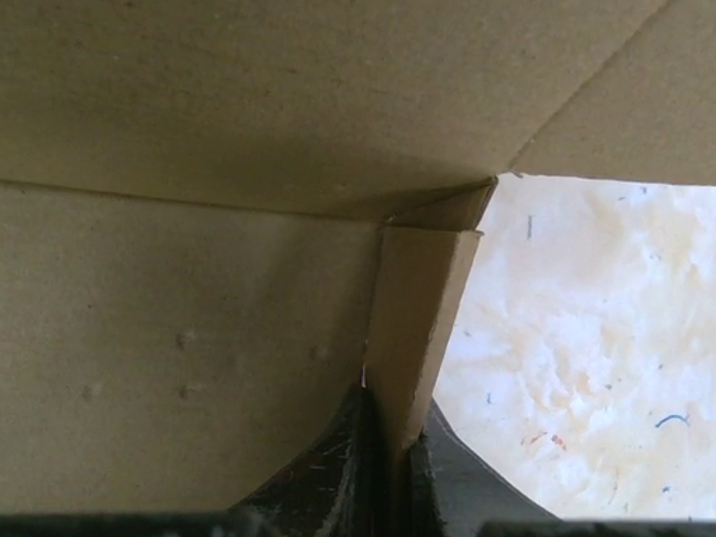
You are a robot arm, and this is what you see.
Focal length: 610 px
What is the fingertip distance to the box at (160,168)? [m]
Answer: 0.074 meters, roughly.
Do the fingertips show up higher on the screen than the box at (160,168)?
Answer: No.
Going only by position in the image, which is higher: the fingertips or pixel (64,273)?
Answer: Pixel (64,273) is higher in the image.
